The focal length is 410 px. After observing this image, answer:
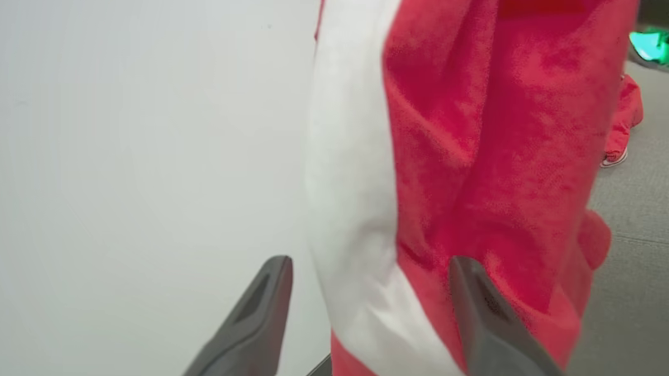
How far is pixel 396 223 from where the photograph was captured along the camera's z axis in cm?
9.1

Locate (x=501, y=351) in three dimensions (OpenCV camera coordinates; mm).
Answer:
(30, 30, 69)

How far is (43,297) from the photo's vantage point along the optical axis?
46.7 centimetres

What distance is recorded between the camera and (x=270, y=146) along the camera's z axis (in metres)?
0.615

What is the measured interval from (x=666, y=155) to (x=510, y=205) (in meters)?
0.465

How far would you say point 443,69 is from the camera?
86mm

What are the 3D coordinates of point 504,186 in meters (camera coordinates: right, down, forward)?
(0.040, 0.000, 0.093)

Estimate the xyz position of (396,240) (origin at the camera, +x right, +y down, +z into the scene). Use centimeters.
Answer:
(1.4, 1.2, 9.3)

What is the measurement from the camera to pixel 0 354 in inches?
17.58

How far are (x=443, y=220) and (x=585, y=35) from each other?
0.051 metres

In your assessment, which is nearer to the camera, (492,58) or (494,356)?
(494,356)

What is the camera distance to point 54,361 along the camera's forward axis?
0.478m

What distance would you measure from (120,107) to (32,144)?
95 millimetres

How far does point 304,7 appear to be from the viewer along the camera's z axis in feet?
2.031

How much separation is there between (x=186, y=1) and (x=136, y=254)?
12.37 inches

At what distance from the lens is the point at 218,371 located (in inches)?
2.64

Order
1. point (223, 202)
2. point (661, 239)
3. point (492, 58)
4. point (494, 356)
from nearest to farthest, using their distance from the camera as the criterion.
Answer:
point (494, 356) → point (492, 58) → point (661, 239) → point (223, 202)

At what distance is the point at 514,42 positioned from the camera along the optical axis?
0.294ft

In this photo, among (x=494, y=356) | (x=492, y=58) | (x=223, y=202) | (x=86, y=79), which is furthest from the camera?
(x=223, y=202)

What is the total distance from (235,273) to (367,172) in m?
0.557

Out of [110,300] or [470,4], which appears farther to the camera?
[110,300]

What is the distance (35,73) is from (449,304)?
1.639 feet

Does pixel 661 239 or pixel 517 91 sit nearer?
pixel 517 91
